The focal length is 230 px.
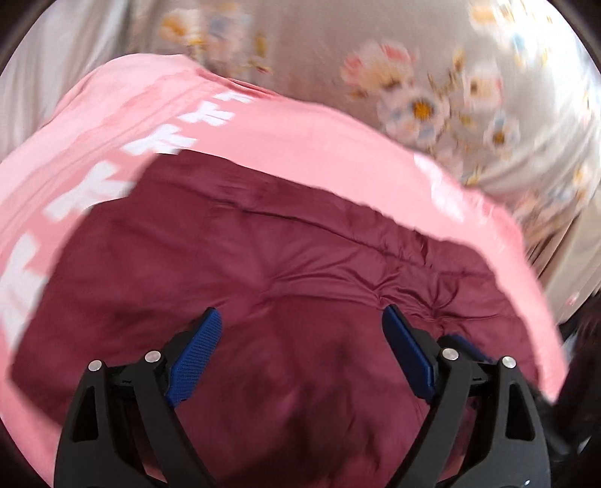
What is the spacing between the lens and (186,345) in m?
0.07

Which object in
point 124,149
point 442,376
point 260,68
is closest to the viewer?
point 442,376

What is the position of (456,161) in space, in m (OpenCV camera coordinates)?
(0.506, -0.270, 0.591)

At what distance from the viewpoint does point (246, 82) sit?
504 millimetres

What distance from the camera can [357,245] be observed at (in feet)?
0.60

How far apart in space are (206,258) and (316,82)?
22.15 inches

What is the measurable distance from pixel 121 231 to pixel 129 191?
0.180 feet

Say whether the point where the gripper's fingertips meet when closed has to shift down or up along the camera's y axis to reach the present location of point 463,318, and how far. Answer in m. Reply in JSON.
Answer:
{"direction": "down", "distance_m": 0.032}

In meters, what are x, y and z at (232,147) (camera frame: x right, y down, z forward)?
(-0.104, -0.148, 0.321)

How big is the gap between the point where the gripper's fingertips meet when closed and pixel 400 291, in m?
0.08

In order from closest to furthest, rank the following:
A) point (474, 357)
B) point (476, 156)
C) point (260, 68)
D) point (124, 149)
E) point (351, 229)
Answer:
1. point (474, 357)
2. point (351, 229)
3. point (124, 149)
4. point (260, 68)
5. point (476, 156)

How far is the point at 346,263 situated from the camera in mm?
163

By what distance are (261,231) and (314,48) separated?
1.709ft

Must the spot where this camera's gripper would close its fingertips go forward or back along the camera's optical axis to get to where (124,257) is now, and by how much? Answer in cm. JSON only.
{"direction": "back", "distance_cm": 2.7}

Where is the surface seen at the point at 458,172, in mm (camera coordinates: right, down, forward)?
(529, -242, 618)

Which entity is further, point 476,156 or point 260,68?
point 476,156

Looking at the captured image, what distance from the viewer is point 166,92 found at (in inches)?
13.35

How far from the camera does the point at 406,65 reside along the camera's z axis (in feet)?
1.30

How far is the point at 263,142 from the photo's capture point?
36.2 centimetres

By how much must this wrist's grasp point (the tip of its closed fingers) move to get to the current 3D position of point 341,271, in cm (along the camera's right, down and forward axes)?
(2.8, -1.6, 2.5)

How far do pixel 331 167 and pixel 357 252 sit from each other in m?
0.24

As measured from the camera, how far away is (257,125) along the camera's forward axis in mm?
399

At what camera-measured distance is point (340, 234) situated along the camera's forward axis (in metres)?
0.19

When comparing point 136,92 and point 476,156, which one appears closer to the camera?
point 136,92

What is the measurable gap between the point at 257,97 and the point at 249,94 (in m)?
0.03

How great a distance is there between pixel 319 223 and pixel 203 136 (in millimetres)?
264

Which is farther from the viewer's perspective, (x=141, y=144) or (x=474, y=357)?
(x=141, y=144)
